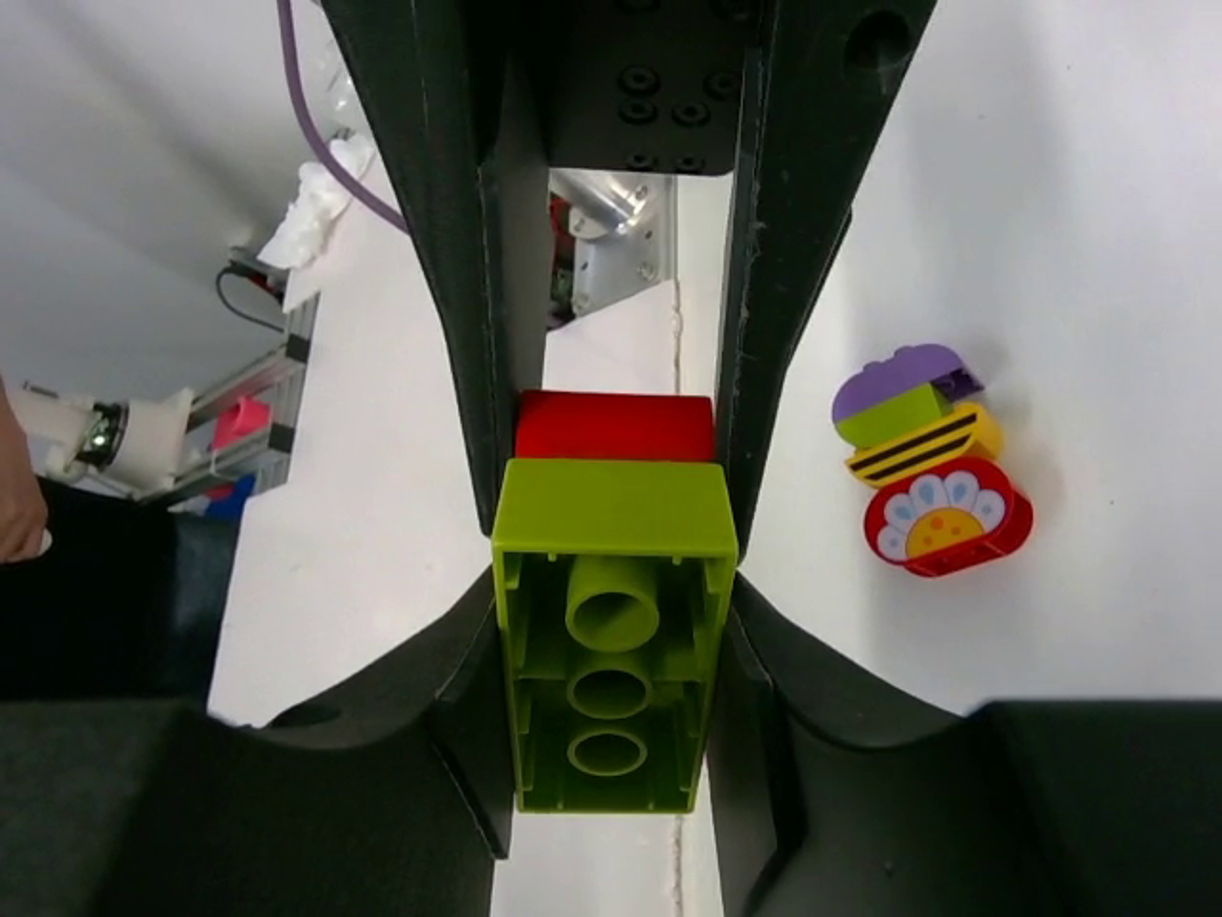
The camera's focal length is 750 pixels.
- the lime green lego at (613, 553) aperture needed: 3 centimetres
